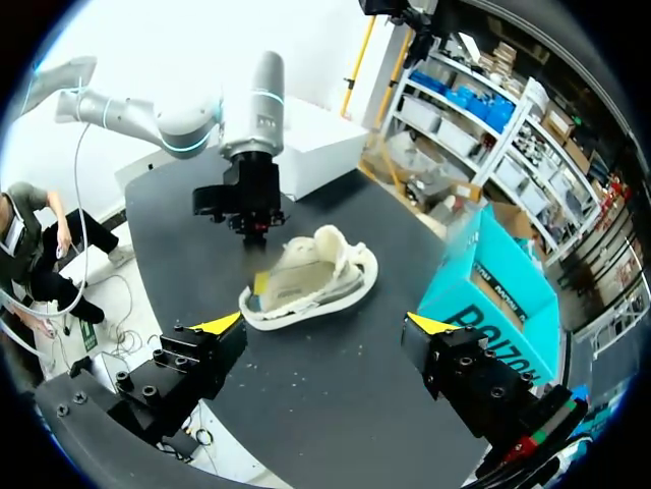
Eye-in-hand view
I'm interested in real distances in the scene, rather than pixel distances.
Measured point to point, the spot at (438, 211) and the spot at (399, 192) are 0.44m apart.
Of the spot at (438, 211) and the spot at (216, 119), the lower depth value goes to the spot at (216, 119).
A string stretched from the spot at (216, 119) to the spot at (240, 131) would measure 0.08m.
